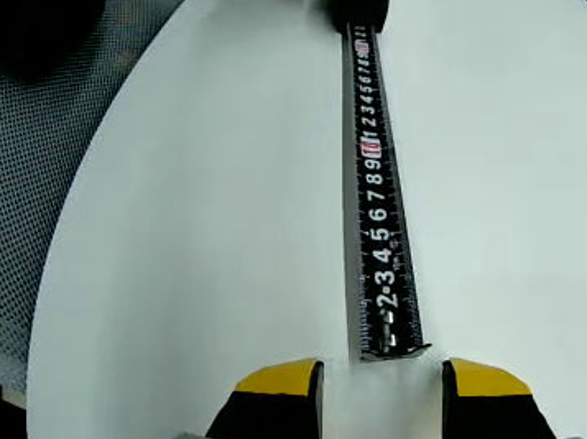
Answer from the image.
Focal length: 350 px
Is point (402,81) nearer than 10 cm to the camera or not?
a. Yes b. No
b.

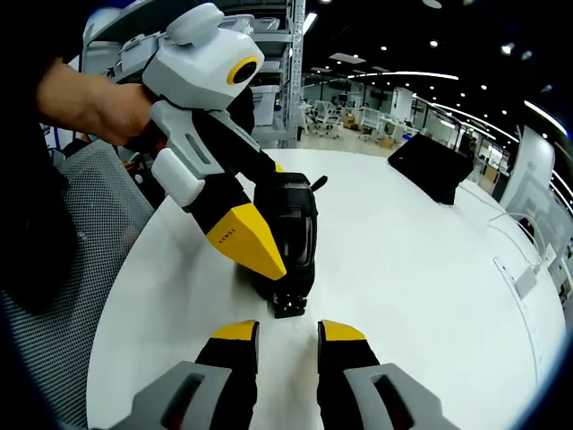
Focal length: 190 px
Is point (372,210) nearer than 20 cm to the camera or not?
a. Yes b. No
b.

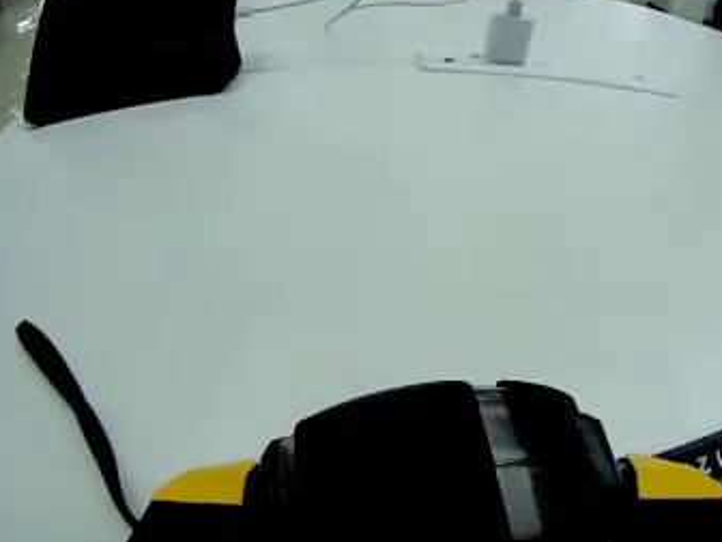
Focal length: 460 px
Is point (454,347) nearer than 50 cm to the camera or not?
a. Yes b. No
a.

